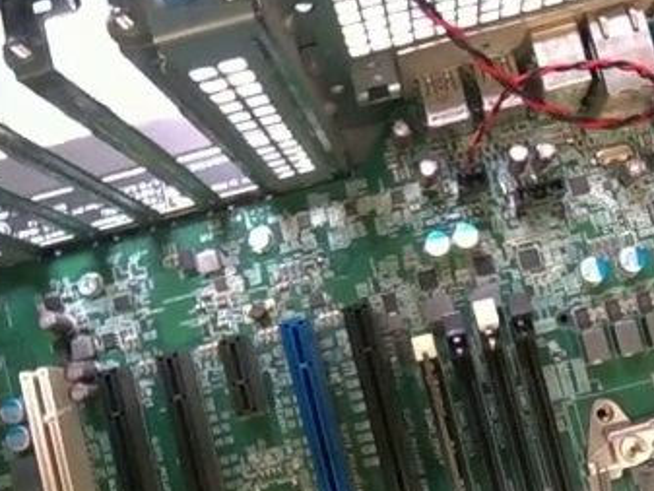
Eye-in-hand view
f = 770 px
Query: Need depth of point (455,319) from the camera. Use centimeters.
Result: 22 centimeters.
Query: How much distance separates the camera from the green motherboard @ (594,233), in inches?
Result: 9 inches.
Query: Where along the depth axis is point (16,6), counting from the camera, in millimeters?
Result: 158 millimeters.
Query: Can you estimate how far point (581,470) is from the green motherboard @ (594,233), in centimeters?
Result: 8 centimeters.
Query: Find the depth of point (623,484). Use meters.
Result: 0.22 meters.
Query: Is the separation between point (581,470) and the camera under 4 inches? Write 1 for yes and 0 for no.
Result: 0
